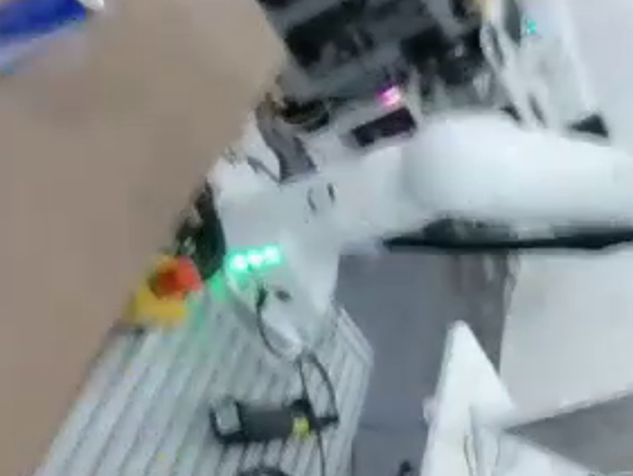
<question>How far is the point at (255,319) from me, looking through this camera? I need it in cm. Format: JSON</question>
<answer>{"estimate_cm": 107.5}</answer>
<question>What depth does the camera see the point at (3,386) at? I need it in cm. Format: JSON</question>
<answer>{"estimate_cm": 55.8}</answer>
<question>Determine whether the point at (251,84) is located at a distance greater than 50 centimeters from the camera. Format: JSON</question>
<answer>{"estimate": true}</answer>
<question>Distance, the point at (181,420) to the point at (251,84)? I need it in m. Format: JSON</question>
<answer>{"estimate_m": 0.421}</answer>
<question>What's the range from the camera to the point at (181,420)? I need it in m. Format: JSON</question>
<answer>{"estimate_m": 0.910}</answer>
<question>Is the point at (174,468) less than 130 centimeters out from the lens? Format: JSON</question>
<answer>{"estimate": true}</answer>
